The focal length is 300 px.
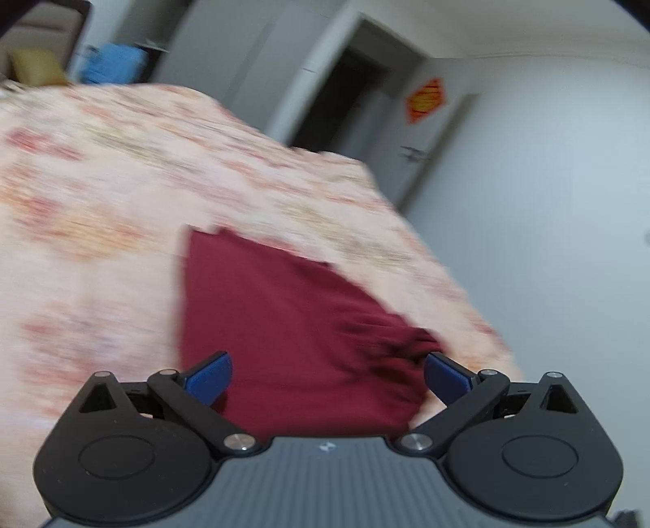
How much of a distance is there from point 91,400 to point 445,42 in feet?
11.902

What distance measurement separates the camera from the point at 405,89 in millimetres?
2596

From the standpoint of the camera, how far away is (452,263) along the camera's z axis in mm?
2115

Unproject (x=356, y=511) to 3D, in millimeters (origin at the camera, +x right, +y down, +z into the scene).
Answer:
(5, 41, 43)

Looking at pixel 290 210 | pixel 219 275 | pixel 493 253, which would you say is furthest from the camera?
pixel 493 253

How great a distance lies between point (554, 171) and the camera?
1.423 meters

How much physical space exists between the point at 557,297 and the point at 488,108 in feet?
5.877

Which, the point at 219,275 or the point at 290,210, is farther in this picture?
the point at 290,210

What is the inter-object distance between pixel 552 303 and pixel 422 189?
5.494 ft

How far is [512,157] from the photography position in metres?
1.769

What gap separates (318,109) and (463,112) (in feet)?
7.665

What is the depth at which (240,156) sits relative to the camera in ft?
2.864

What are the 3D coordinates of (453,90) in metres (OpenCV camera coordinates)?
(1.037, -1.604, 2.005)

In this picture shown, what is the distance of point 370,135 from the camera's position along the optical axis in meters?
3.839

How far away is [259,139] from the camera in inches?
52.40

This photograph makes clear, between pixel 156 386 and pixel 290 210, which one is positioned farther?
pixel 290 210

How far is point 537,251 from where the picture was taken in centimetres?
148.6

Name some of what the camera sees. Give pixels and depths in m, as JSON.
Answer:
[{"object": "pink flowered bedspread", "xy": [102, 203], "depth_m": 0.314}, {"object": "dark red garment", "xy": [284, 317], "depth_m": 0.273}]
